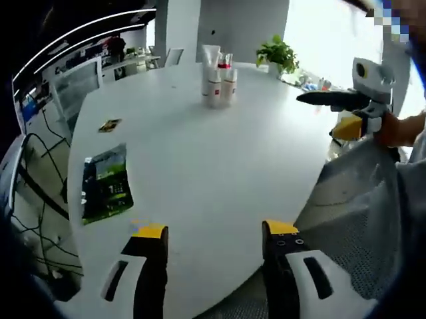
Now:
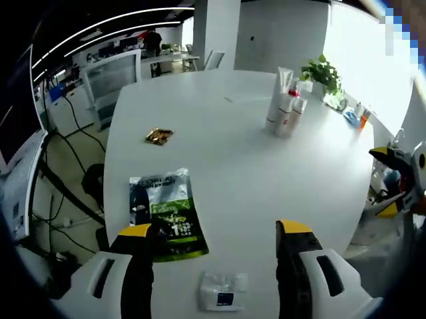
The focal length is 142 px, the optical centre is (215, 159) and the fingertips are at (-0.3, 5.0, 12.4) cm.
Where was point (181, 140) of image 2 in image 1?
[126, 124]
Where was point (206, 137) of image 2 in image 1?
[147, 119]
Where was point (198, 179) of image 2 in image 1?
[137, 152]
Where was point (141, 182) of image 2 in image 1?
[93, 160]
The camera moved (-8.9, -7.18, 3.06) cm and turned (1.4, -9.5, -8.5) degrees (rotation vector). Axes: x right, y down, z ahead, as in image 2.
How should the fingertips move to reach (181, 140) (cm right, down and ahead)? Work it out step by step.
In image 1: (126, 124)
Lens distortion: too large to triangulate
Estimated depth ~ 32.5 cm
Right of the camera ~ -8.1 cm
Down from the camera ~ -4.5 cm
Offset = (right, down, depth) - fingertips = (-8.1, -4.5, 32.5) - (-0.3, 5.0, 12.4) = (-7.8, -9.5, 20.1) cm
Between the fingers? no
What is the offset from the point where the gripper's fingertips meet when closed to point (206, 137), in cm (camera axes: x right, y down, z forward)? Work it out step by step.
In image 1: (147, 119)
Lens distortion: too large to triangulate
Estimated depth ~ 33.8 cm
Right of the camera = (x - centre x) * depth / focal length = (206 - 215) * 33.8 / 142 = -2.1 cm
Down from the camera = (y - centre y) * depth / focal length = (137 - 159) * 33.8 / 142 = -5.2 cm
Offset = (right, down, depth) - fingertips = (-2.1, -5.2, 33.8) - (-0.3, 5.0, 12.4) = (-1.8, -10.2, 21.4) cm
Between the fingers? no
